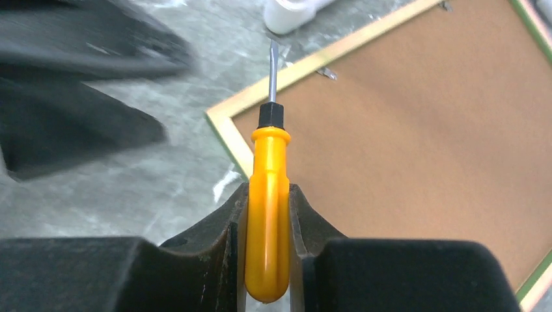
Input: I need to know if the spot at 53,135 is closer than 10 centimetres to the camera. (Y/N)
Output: N
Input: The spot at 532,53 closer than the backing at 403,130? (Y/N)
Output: N
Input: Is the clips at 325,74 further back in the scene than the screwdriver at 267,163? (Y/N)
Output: Y
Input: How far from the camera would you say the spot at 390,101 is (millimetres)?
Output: 295
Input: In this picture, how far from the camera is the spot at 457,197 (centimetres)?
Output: 29.5
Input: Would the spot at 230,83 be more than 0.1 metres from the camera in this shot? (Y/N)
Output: Y
